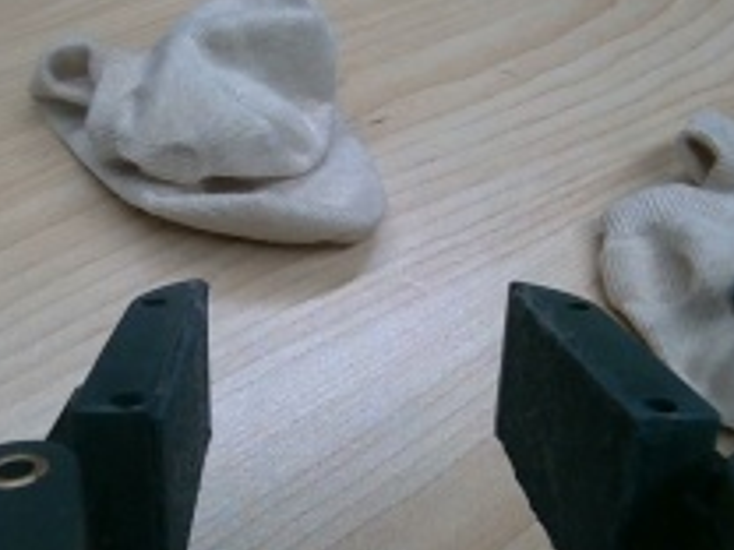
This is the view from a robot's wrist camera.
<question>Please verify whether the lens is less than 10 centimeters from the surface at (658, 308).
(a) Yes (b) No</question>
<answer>(b) No</answer>
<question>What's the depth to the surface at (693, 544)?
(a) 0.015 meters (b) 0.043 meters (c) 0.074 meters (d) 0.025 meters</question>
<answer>(c) 0.074 meters</answer>
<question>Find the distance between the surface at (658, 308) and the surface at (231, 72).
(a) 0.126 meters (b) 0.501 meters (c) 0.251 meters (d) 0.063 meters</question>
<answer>(a) 0.126 meters</answer>
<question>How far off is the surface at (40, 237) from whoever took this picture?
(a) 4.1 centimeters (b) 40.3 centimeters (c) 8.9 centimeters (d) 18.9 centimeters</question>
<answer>(d) 18.9 centimeters</answer>
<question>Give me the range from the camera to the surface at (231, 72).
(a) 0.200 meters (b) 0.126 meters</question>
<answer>(a) 0.200 meters</answer>
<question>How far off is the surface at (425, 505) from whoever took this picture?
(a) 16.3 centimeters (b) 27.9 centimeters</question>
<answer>(a) 16.3 centimeters</answer>
